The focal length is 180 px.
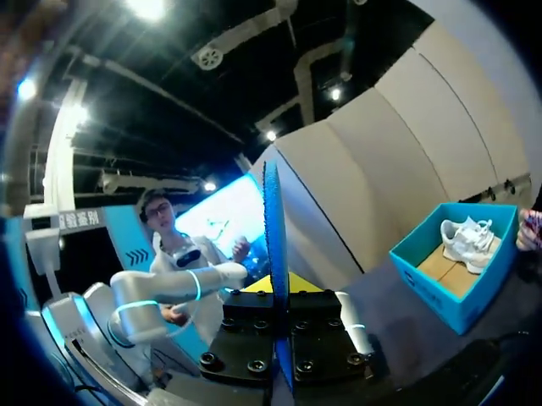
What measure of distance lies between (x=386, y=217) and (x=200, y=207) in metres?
2.04

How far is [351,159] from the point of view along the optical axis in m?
1.84

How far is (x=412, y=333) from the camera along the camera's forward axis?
0.28m

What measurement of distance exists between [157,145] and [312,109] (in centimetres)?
489.8

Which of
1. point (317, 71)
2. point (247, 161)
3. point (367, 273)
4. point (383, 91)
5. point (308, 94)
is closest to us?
point (367, 273)

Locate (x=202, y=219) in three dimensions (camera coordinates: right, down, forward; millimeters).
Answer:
(-830, 118, 1713)

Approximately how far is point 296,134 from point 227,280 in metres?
1.63

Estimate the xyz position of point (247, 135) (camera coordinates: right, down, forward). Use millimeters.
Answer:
(-1096, -2243, 5138)

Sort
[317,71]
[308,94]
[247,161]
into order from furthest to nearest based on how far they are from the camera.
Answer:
[247,161], [308,94], [317,71]

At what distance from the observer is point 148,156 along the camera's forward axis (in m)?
4.01

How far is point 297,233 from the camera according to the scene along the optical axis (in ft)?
6.24

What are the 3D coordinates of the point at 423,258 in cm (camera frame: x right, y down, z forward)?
(52.4, 18.8, 49.2)

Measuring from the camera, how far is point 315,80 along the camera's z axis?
4139 millimetres

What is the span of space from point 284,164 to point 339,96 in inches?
181.24

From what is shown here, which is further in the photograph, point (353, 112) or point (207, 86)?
point (207, 86)

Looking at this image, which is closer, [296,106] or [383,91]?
[383,91]

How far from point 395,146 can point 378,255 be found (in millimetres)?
1230

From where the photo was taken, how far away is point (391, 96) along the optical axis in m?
1.51

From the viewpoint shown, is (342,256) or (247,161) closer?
(342,256)

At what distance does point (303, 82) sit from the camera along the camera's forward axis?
4.11m

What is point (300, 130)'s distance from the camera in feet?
5.92

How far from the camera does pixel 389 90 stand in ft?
4.81

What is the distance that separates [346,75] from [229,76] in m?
3.48
